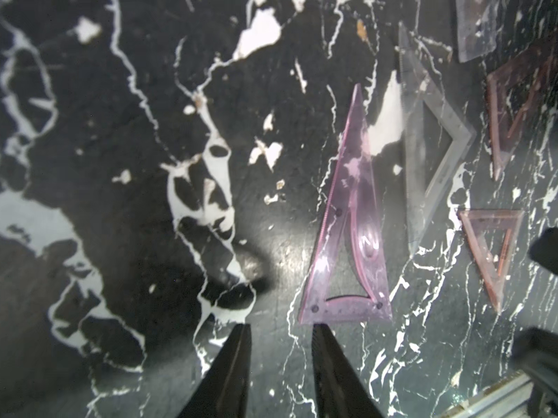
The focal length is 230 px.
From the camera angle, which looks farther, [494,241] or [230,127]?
[494,241]

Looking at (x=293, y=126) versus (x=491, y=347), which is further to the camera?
(x=491, y=347)

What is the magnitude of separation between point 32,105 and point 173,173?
4.1 cm

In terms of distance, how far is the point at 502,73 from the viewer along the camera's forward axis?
14.3 cm

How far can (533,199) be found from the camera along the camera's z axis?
192mm

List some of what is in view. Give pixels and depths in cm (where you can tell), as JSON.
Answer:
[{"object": "clear set square", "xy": [427, 144]}, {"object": "purple set square", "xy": [352, 232], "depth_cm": 12.4}]

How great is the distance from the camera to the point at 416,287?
0.511 ft

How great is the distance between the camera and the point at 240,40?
3.38 inches

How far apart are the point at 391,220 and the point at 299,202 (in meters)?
0.061

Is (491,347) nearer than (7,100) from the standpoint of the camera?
No

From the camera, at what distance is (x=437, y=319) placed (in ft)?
0.565

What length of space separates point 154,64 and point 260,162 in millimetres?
48

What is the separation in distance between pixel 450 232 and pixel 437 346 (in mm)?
87

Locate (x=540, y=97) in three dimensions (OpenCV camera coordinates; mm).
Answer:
(191, -77, 165)

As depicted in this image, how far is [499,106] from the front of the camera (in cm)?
14.8

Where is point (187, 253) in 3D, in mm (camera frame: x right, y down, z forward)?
(-37, 17, 95)

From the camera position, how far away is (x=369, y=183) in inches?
4.81

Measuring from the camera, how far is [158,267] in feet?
0.302
